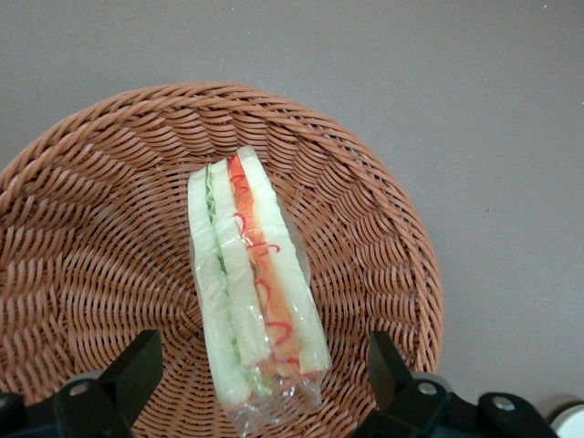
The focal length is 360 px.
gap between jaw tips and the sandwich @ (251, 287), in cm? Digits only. 2.6
